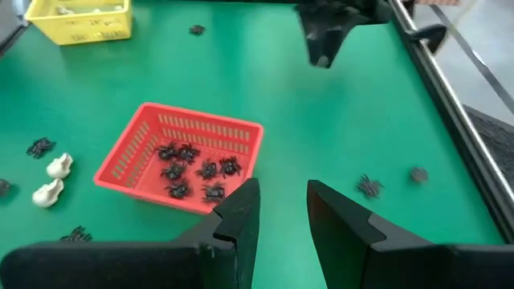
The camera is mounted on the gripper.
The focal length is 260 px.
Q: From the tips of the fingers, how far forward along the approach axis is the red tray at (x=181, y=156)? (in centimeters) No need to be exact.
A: 21
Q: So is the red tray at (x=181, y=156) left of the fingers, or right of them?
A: left
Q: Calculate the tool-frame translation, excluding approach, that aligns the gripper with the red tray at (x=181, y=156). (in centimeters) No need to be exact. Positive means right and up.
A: (-11, -8)
